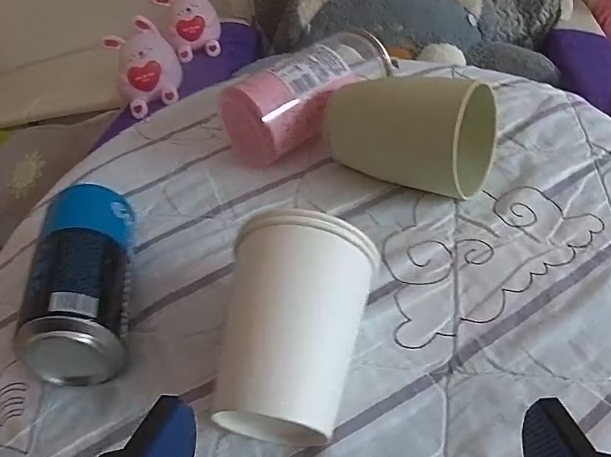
the green cup @ (x=421, y=131) len (inches):
4.8
farther target (the grey plush, the white paper cup @ (x=305, y=270)):
grey plush
viewer distance to the pink bottle @ (x=274, y=110) (inches):
13.1
